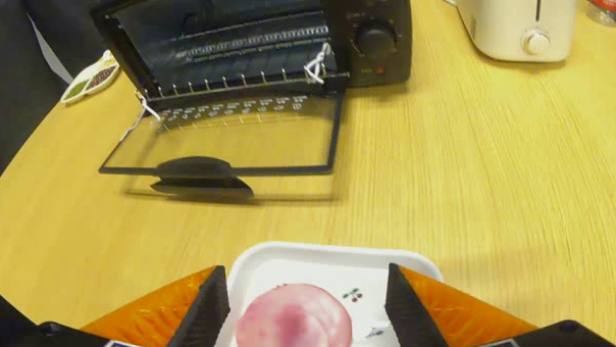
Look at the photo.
### Tell me the distance between the camera and pixel (x=345, y=337). Tell me briefly.
Approximately 18.9 cm.

### How far would I have to move to get from pixel (x=295, y=31) to pixel (x=539, y=291) in a straight line? Tell me briefly.
About 42.4 cm.

### Distance of pixel (x=295, y=31) from the lens? Tell me briefly.
The depth is 40.3 cm.

### Say the depth of pixel (x=366, y=283). Tell me briefly.
Maybe 22.3 cm.

### How far is pixel (x=366, y=283) to pixel (x=548, y=42)? Tell me briefly.
Roughly 34.0 cm.

### I'm trying to tell which is farther from the camera, pixel (x=548, y=42) or pixel (x=539, y=291). Tell me briefly.
Pixel (x=548, y=42) is deeper.

### How far is pixel (x=527, y=145) from me, looking through this camera? Tell me briefly.
Estimated at 25.7 cm.

### What depth does the camera see pixel (x=137, y=215) at? Tell me briefly.
Pixel (x=137, y=215) sits about 31.1 cm away.

